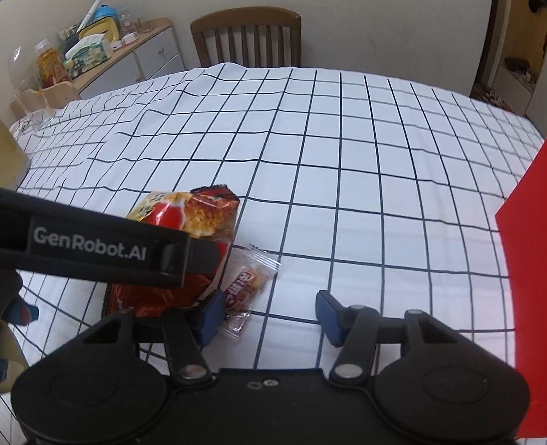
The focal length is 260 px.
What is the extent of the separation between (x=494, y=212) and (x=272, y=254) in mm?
217

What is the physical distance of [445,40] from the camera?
2.203ft

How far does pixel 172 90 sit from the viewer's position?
1.178ft

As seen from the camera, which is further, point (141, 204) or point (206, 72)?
point (206, 72)

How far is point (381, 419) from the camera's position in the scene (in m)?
0.039

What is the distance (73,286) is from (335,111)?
0.330m

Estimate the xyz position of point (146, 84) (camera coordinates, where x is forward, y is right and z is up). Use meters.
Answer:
(0.405, -0.236, 0.261)

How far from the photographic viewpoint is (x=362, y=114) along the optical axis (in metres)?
0.281

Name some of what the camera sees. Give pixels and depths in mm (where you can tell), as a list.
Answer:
- desk (348,169): 230 mm
- red box (532,276)
- small clear-wrapped candy (247,287)

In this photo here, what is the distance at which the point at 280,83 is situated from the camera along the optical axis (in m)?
0.337

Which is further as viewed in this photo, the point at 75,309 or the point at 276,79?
the point at 276,79

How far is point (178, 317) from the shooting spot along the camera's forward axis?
8.5 centimetres

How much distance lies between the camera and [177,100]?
331 mm

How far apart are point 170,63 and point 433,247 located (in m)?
1.045

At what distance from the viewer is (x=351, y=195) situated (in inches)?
8.37

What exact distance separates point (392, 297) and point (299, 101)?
0.250 meters

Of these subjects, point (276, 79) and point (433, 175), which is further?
point (276, 79)

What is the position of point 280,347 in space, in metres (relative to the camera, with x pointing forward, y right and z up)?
(0.150, 0.004, -0.077)
